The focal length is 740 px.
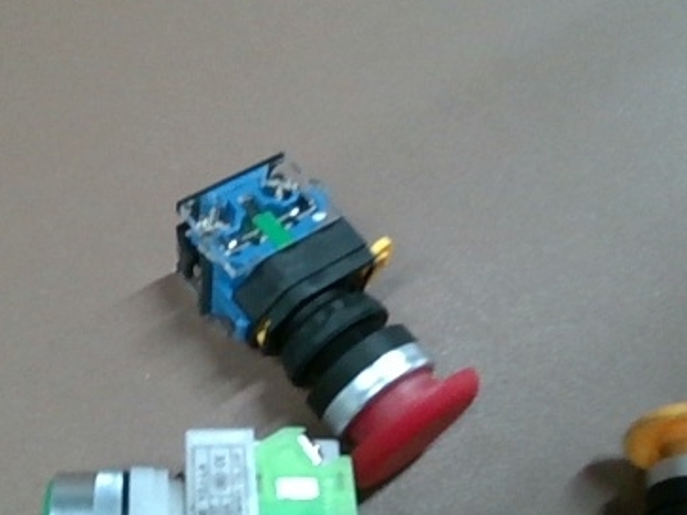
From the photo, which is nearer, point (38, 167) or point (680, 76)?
point (38, 167)

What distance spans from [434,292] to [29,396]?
11.2 cm

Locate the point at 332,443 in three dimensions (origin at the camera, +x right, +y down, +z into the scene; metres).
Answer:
(-0.003, 0.041, 0.158)

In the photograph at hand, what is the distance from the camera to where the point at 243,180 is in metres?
0.18

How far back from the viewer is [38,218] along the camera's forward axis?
0.20 metres

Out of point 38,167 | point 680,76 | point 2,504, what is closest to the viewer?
point 2,504

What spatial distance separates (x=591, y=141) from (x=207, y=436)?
0.17 metres

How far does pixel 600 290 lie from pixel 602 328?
13mm

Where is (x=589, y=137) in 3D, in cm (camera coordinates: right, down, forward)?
(8.0, -3.9, 25.7)

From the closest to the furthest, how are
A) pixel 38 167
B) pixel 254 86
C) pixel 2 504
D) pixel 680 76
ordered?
pixel 2 504 < pixel 38 167 < pixel 254 86 < pixel 680 76

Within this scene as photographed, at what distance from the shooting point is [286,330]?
0.557 ft

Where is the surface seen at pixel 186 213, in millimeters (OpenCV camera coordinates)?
(-38, -11, 175)

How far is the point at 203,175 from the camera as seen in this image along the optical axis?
215 mm

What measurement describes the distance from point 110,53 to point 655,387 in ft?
0.62

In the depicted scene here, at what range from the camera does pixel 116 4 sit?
24.5 cm

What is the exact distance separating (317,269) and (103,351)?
0.193 feet

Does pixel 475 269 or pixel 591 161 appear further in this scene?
pixel 591 161

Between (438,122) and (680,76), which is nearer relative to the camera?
(438,122)

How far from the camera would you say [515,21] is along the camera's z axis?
0.28 metres

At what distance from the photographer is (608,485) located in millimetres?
190

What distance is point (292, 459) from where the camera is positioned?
14.5 cm

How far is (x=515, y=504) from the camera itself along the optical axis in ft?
0.60
